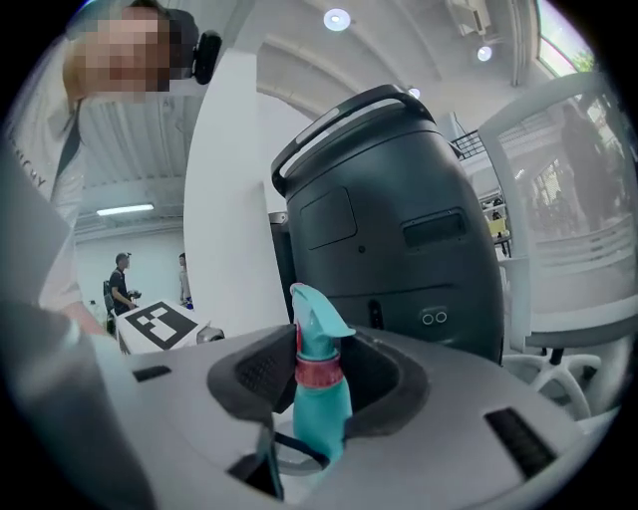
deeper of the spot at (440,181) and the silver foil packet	Not in frame
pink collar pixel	(319,372)
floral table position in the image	No floral table in this image
